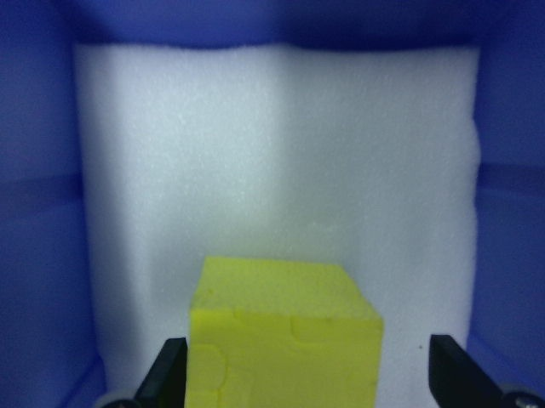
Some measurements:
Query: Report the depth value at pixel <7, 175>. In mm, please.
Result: approx. 134 millimeters
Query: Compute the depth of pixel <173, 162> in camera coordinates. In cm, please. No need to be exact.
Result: approx. 18 centimeters
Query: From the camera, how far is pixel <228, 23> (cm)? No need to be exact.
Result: approx. 16 centimeters
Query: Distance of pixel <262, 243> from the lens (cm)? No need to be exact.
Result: approx. 18 centimeters
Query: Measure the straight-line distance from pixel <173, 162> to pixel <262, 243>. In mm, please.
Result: approx. 55 millimeters
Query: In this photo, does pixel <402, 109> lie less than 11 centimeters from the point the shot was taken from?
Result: no
